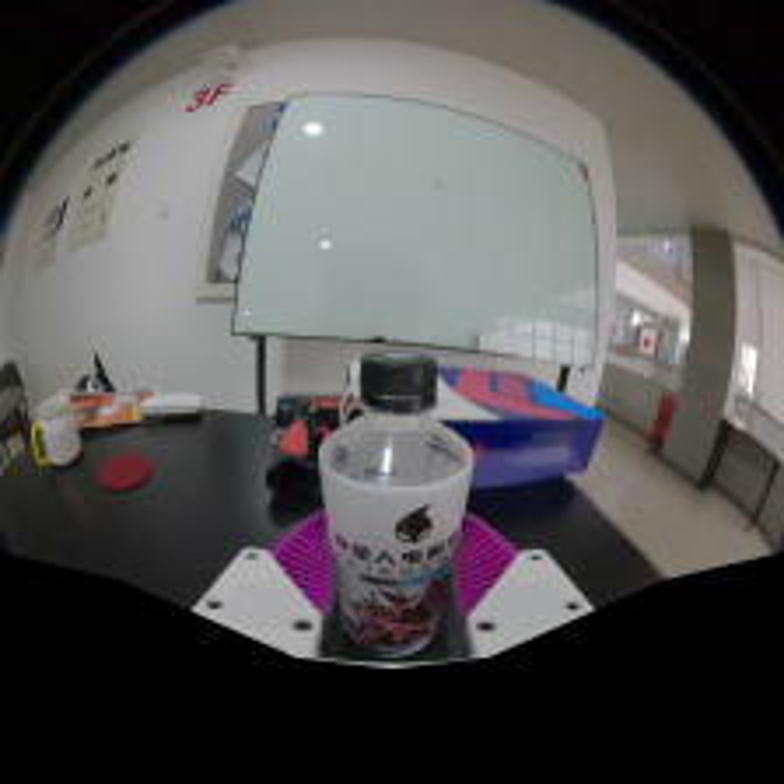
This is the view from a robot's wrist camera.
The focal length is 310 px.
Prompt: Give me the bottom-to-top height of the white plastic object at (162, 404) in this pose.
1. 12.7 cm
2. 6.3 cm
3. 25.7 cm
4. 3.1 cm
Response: 4

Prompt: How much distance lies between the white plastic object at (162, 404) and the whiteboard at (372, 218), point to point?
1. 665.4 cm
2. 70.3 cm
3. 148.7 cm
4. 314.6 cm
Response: 2

